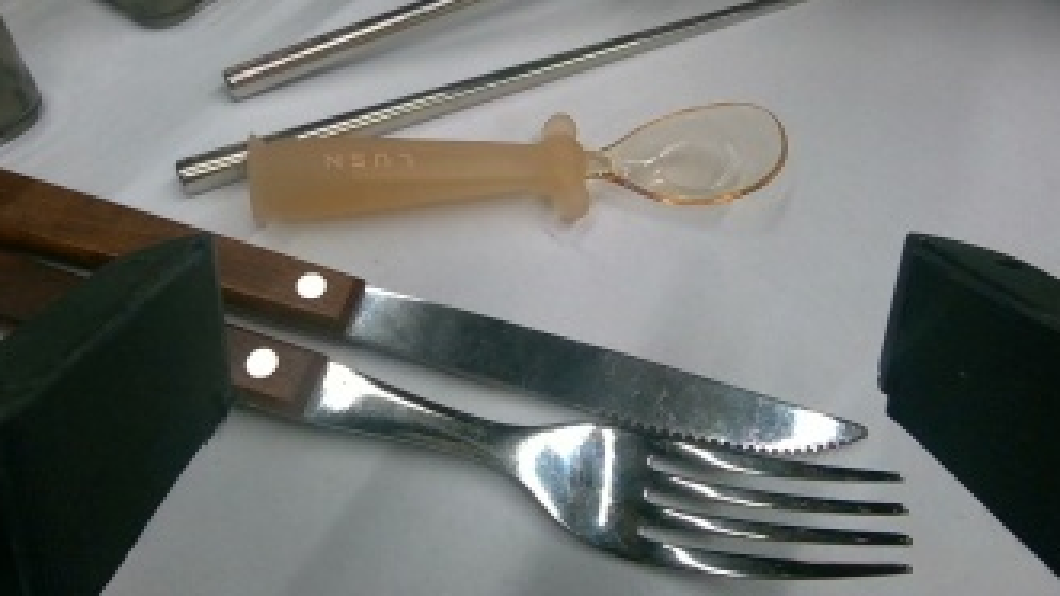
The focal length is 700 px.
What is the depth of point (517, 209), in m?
0.17
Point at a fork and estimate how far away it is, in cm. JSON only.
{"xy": [619, 482], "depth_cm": 12.9}
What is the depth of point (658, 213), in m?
0.17
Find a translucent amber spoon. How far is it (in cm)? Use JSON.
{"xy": [702, 155], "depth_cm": 18.8}
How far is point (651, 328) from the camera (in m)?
0.15
